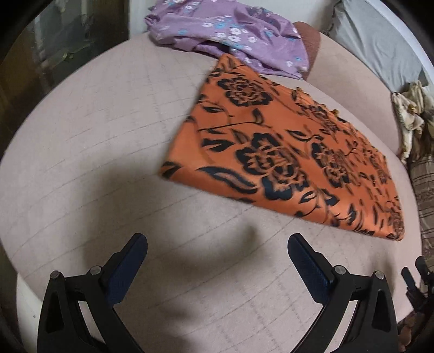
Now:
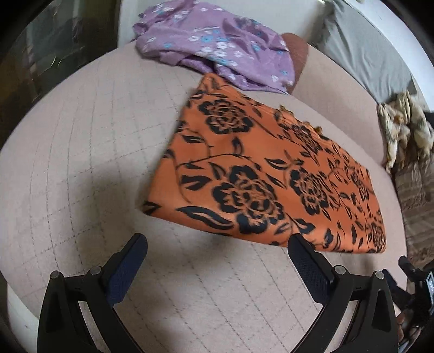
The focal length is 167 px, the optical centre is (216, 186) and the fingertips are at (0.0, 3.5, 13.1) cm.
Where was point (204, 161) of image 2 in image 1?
[225, 128]
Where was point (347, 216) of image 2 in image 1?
[368, 196]
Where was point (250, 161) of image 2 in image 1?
[271, 130]
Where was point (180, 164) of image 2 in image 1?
[201, 129]
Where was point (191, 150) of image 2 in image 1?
[212, 118]
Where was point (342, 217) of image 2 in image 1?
[363, 195]
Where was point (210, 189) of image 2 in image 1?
[233, 152]
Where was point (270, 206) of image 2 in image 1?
[294, 173]
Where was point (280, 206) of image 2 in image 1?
[304, 174]
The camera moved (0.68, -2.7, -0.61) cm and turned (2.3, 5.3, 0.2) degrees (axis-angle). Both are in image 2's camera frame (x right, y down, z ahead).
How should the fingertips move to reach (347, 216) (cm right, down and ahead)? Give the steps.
Same point in image 1: (368, 196)
Lens distortion: too large to triangulate
Depth by eye ~ 20.6 cm
Right of the camera ~ 21.2 cm
Down from the camera ~ 4.8 cm
Offset = (right, down, depth) - fingertips = (21.2, 4.8, 20.6) - (0.0, 3.5, 13.1) = (21.2, 1.3, 7.5) cm
Between the fingers? no
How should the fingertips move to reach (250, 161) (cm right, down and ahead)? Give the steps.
Same point in image 1: (271, 130)
Lens distortion: too large to triangulate
Depth by eye ~ 18.4 cm
Right of the camera ~ 3.9 cm
Down from the camera ~ -2.9 cm
Offset = (right, down, depth) - fingertips = (3.9, -2.9, 18.4) - (0.0, 3.5, 13.1) = (3.9, -6.4, 5.3) cm
Between the fingers? no
